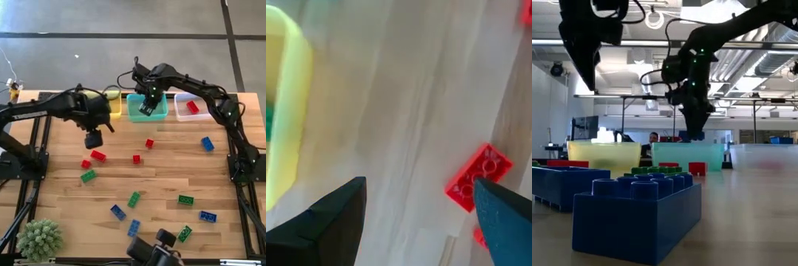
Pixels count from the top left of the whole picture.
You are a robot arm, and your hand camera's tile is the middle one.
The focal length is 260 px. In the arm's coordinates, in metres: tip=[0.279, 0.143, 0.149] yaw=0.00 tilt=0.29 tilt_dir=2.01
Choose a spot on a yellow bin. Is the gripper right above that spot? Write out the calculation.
Yellow bin: pixel (285, 103)
Where the gripper would land: (431, 150)
Error right in the image ≈ -0.126 m
Error up in the image ≈ 0.046 m
Image right, in the arm's axes = (cos(yaw), sin(yaw)) = (cos(0.00), sin(0.00)) = (1.000, 0.000)
Image up, in the arm's axes = (-sin(yaw), cos(yaw)) = (0.000, 1.000)
Move = error right · image right + error up · image up = -0.126 · (1.000, 0.000) + 0.046 · (0.000, 1.000) = (-0.126, 0.046) m
Target = tip + move = (0.279, 0.143) + (-0.126, 0.046) = (0.153, 0.189) m
Length of the move = √((-0.126)² + 0.046²) = 0.134 m
Lined up (within 0.02 m)? 0.134 ≥ 0.02, so no
